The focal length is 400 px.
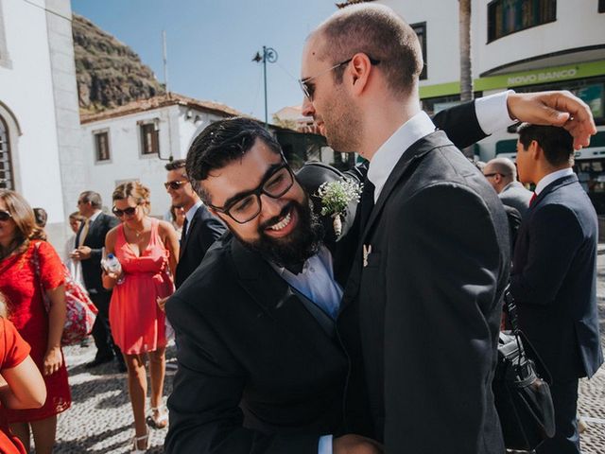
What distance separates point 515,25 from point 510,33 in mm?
399

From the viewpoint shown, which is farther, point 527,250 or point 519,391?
point 527,250

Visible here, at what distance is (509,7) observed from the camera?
52.7 feet

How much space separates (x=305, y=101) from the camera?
169cm

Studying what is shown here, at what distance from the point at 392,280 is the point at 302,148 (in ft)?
97.1

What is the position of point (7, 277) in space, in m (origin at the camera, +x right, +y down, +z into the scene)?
(-2.21, 0.38, 2.99)

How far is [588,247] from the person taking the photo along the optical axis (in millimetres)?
2439

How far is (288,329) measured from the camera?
144 centimetres

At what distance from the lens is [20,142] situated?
10.0 metres

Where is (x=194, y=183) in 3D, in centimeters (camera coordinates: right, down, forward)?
(-47, -19, 174)

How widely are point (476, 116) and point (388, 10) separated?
0.79 meters

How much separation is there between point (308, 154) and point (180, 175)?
26905 millimetres

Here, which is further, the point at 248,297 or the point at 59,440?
the point at 59,440

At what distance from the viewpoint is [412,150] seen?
122 centimetres

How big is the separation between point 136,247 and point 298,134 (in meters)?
26.8

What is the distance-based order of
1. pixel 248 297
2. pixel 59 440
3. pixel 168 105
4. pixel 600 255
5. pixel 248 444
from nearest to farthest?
pixel 248 444
pixel 248 297
pixel 59 440
pixel 600 255
pixel 168 105

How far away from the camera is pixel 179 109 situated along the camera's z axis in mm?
22031

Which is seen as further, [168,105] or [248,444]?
[168,105]

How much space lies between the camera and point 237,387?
1.43m

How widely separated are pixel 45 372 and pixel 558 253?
12.0ft

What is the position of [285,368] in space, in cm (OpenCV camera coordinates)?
(-6, 50, 143)

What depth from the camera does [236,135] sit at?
5.40 feet

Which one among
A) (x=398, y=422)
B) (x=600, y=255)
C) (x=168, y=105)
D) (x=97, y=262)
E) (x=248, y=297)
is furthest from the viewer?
(x=168, y=105)
